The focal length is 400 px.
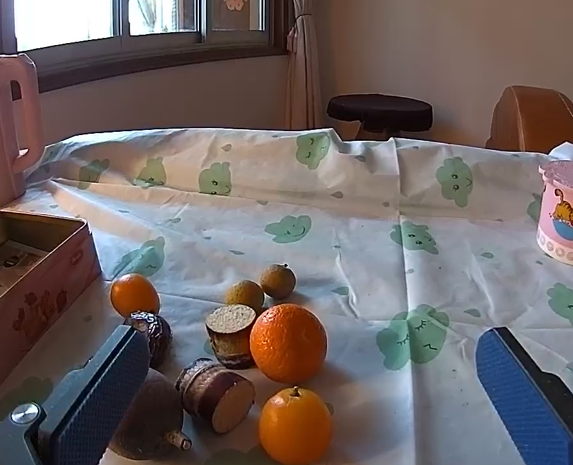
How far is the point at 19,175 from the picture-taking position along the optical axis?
0.492 metres

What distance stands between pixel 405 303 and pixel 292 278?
0.086 meters

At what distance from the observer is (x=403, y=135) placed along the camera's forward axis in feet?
7.191

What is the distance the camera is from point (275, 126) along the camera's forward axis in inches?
94.38

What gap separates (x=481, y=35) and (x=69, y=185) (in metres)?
2.352

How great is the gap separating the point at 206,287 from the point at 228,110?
183.1 centimetres

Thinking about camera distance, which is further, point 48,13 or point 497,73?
point 497,73

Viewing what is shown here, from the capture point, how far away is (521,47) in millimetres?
1853

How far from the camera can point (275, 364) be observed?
207 millimetres

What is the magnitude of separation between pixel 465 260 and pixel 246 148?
29.3 cm

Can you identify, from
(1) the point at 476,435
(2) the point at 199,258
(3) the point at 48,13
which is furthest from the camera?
(3) the point at 48,13

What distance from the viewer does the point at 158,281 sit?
32.1cm

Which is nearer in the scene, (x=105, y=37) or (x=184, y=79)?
(x=105, y=37)

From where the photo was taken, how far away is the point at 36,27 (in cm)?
107.2

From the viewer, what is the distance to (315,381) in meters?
0.224

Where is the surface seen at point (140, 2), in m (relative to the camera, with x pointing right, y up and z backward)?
(-0.663, 0.996, -1.442)

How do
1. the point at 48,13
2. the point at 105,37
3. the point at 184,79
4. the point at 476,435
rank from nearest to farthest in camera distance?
the point at 476,435 → the point at 48,13 → the point at 105,37 → the point at 184,79

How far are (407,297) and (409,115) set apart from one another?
1859 millimetres

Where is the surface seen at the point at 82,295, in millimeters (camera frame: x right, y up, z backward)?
(-171, -54, -297)

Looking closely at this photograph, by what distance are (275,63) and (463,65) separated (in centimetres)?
116.4

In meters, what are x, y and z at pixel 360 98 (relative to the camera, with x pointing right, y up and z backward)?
(0.430, 0.782, -2.193)

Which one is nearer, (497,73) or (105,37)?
(105,37)

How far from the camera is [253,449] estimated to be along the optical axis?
18.2 cm
